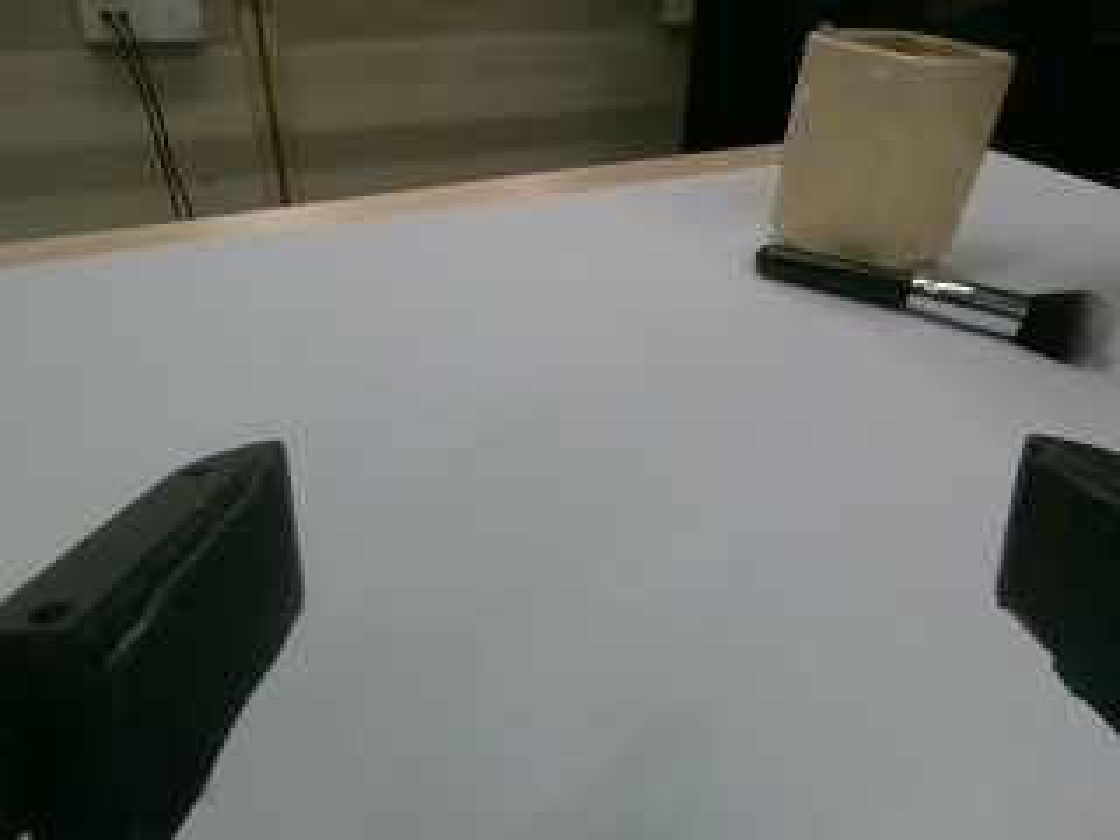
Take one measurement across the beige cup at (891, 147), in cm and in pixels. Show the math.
True size ≈ 9.8 cm
Edges: (787, 124), (978, 167)
Size in the image = √((978 − 787)² + (167 − 124)²) = 196 px
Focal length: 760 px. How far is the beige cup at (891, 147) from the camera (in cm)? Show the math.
Depth = focal length × true size / size in the image = 760 × 9.8 / 196 = 38.0 cm
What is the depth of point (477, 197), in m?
0.528
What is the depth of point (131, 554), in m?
0.068
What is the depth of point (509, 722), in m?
0.178
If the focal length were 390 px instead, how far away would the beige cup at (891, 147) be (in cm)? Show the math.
Depth = focal length × true size / size in the image = 390 × 9.8 / 196 = 19.5 cm
